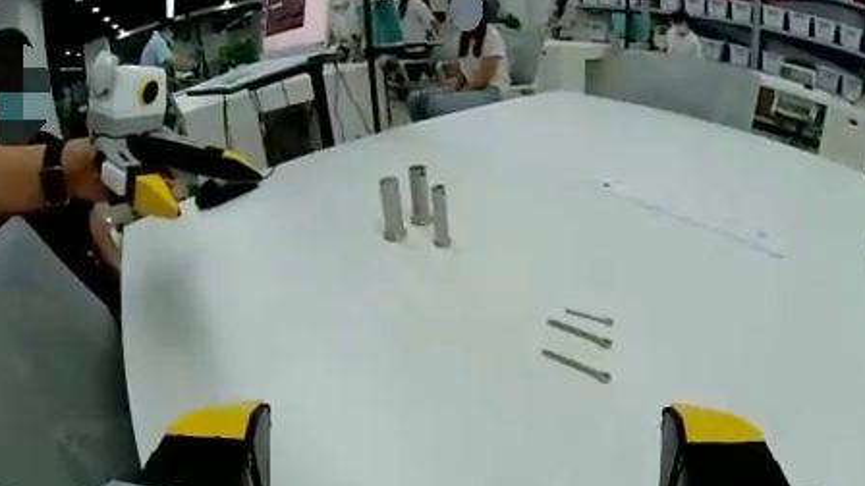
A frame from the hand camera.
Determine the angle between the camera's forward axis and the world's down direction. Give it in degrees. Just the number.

60

